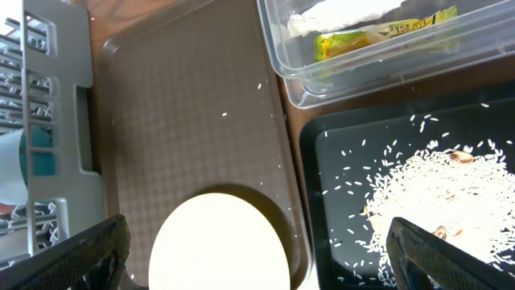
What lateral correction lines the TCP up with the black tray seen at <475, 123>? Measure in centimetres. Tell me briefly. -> 20.3 cm right, approximately.
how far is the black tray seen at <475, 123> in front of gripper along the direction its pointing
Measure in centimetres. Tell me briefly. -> 15.6 cm forward.
